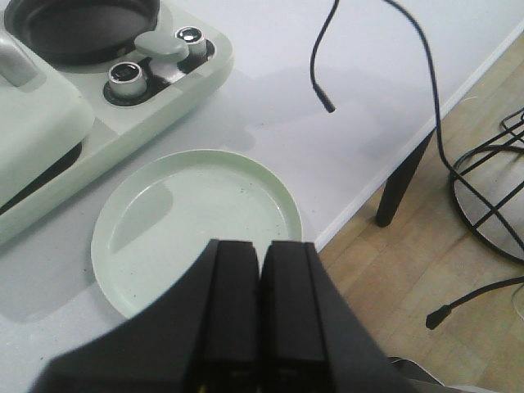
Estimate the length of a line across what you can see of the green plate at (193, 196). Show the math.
Physical size ~ 18.2 cm
Opposite edges: (92, 259), (282, 183)
Size in pixels = sqrt((282 - 92)**2 + (259 - 183)**2) = 205 px
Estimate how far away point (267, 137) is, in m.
0.456
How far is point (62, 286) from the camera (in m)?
0.346
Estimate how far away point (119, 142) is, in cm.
37.5
